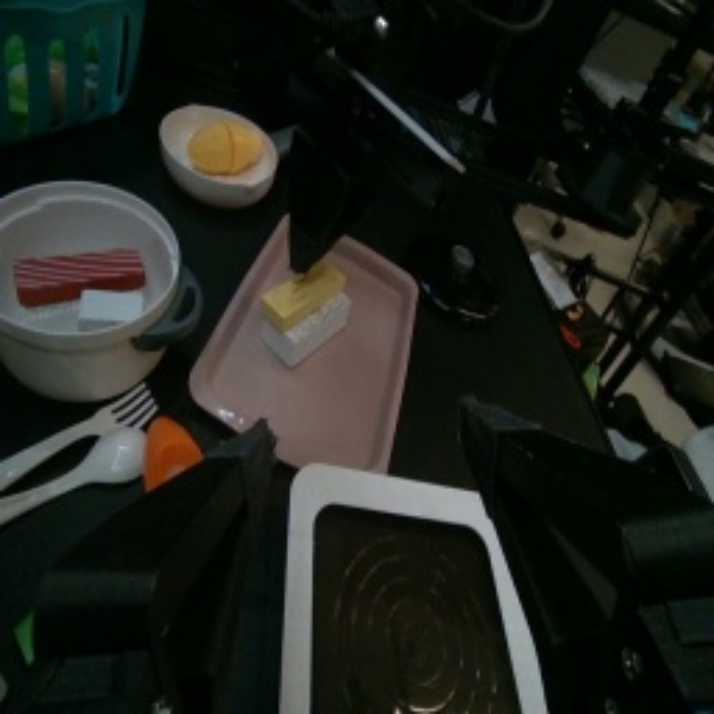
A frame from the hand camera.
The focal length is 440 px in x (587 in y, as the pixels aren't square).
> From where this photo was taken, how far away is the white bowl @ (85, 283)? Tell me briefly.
Around 0.278 meters.
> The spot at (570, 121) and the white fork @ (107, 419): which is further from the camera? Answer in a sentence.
The spot at (570, 121) sits farther back.
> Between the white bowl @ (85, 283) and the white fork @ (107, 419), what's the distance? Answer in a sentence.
They're about 0.069 meters apart.
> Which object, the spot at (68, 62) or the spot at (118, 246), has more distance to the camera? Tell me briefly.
Probably the spot at (68, 62).
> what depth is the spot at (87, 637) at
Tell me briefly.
Approximately 0.068 meters.
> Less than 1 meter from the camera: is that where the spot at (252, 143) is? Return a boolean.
true
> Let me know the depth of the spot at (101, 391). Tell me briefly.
0.263 meters from the camera.
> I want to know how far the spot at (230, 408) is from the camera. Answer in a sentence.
It's 0.300 meters away.
